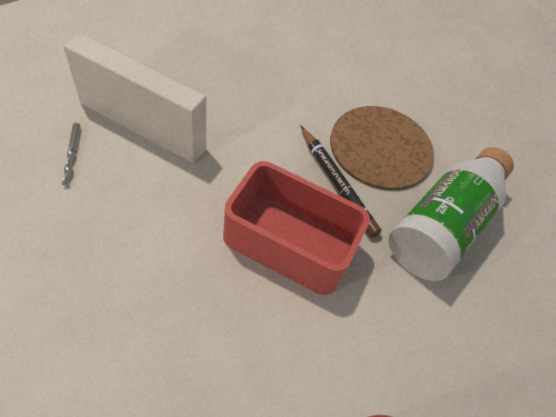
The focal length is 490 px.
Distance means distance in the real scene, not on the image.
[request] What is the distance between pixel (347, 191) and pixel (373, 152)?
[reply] ~5.7 centimetres
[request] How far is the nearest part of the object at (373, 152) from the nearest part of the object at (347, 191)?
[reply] ~0.7 centimetres
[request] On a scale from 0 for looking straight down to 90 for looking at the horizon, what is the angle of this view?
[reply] ~33 deg
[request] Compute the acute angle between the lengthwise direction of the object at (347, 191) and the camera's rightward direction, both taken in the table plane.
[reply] ~62 deg
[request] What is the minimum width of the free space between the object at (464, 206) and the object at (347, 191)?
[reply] ~1.2 centimetres
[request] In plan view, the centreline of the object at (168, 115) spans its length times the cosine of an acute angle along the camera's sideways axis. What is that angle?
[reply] ~29 deg
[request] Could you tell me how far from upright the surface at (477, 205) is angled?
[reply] ~66 deg
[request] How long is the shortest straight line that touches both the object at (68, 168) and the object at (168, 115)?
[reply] ~2.1 centimetres
